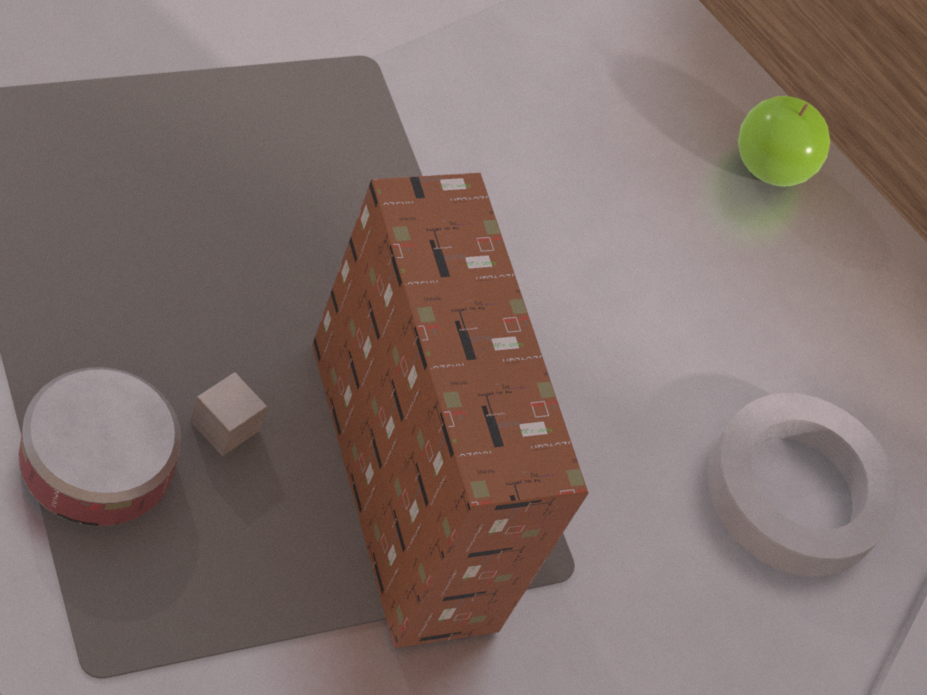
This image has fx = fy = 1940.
Before I do anything, I need to know how wide the can is. Measure in inches. Just the number.
3.3
Before I do anything, I need to know how wide the cube @ column 228, row 414 is. Measure in inches. Just the number.
1.5
Camera-to-box @ column 443, row 410 range? Measure in inches. Just the number.
37.5
i need the depth for the cube @ column 228, row 414
Measure in inches. Just the number.
42.4
